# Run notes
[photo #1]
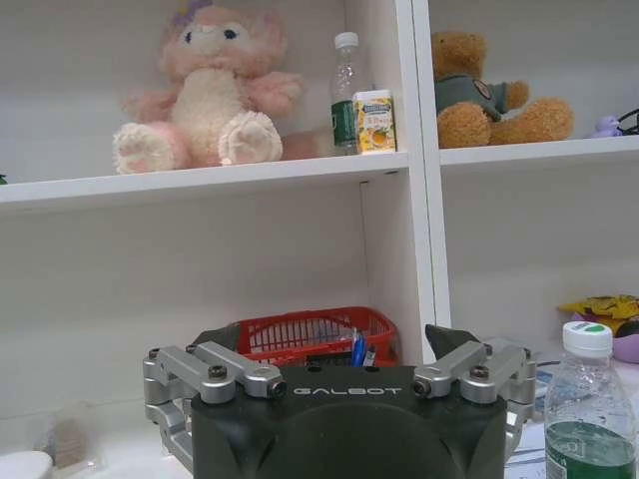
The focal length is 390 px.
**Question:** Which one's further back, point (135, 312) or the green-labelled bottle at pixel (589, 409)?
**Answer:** Between the green-labelled bottle at pixel (589, 409) and point (135, 312), the one that lies farther from the camera is point (135, 312).

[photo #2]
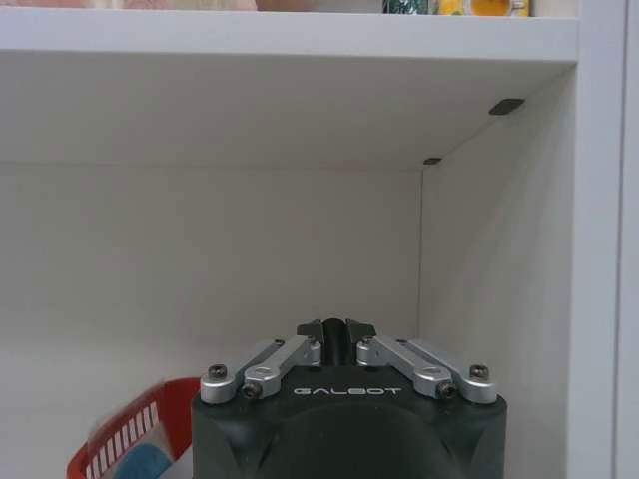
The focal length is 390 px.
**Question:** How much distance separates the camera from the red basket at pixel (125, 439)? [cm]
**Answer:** Looking through the camera, the red basket at pixel (125, 439) is about 29.8 cm away.

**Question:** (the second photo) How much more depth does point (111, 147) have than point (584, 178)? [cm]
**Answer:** Taking point (584, 178) as the reference, point (111, 147) is farther away by 16.0 cm.

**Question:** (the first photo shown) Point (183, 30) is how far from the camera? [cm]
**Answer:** The estimated depth of point (183, 30) from the camera is 54.7 cm.

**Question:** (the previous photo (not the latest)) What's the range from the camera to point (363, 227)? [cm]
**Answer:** Point (363, 227) sits 68.5 cm from the camera.

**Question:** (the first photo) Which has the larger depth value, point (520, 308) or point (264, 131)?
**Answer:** Of point (520, 308) and point (264, 131), the more distant from the viewpoint is point (520, 308).

